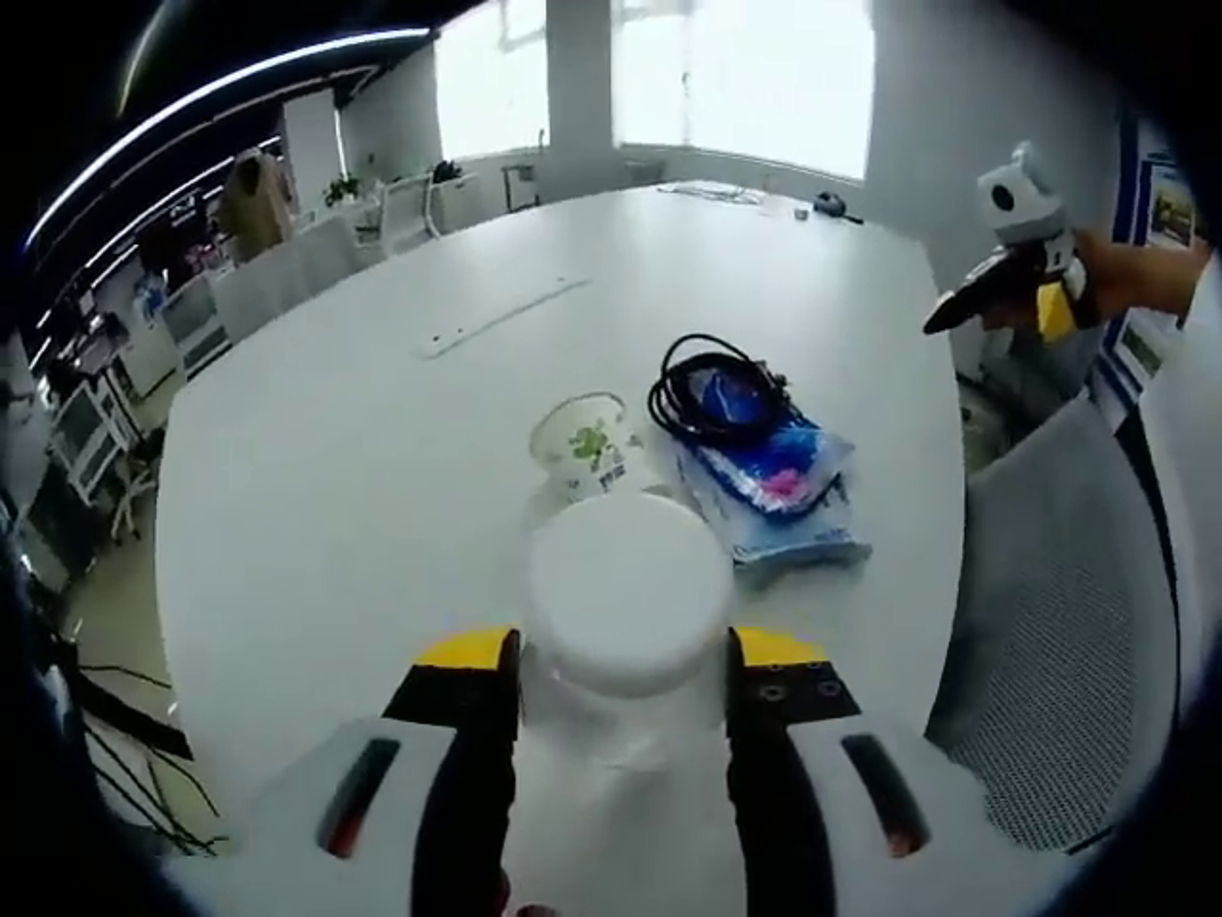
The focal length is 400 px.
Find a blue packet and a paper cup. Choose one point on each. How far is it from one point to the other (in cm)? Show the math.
Blue packet: pixel (778, 476), depth ≈ 27.4 cm
Paper cup: pixel (587, 447), depth ≈ 24.2 cm
Offset across the image ≈ 13.4 cm
Depth offset = 27.4 - 24.2 = 3.2 cm
Total distance = √(offset across the image² + depth offset²) = √(13.4² + 3.2²) = 13.8 cm
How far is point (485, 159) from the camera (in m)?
2.918
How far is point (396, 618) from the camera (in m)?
0.213
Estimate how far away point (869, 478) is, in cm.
29.7
